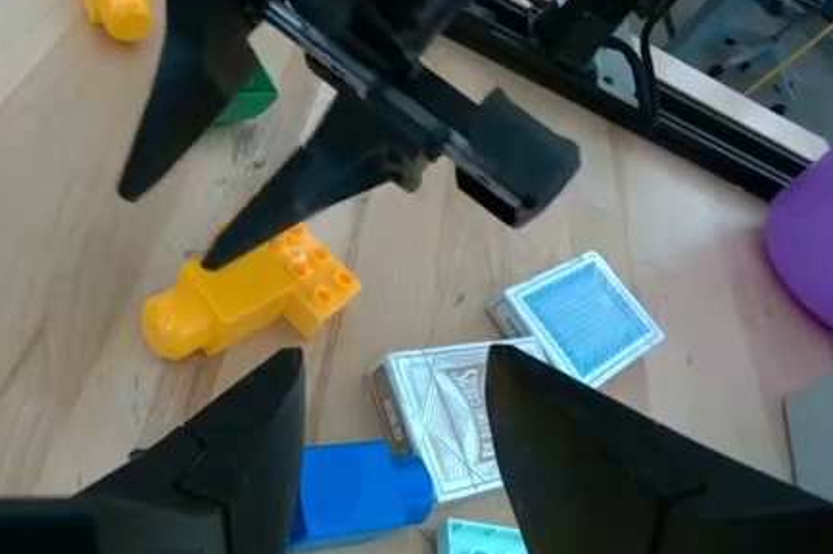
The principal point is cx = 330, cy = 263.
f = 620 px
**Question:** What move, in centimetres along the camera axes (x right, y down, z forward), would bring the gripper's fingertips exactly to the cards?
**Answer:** [12.5, 1.0, 22.7]

